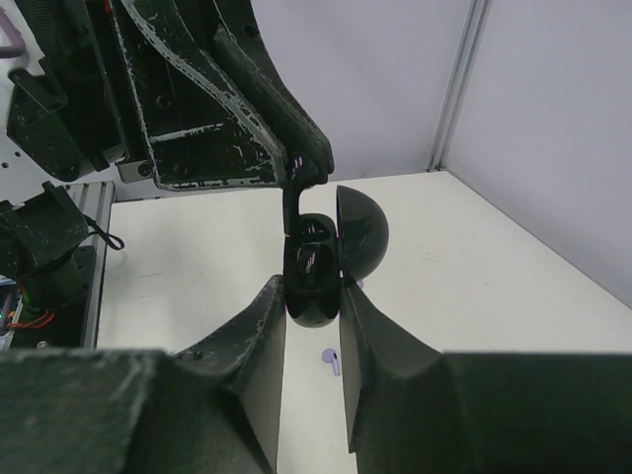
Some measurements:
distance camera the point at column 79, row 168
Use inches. 10.7 in or so.
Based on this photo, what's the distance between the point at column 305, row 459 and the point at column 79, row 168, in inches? Just about 12.1 in.
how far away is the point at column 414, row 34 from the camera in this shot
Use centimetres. Depth: 74.9 cm.
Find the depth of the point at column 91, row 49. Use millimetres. About 224 mm from the camera.
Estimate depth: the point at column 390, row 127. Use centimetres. Around 85.7 cm.
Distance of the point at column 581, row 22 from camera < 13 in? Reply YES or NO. NO
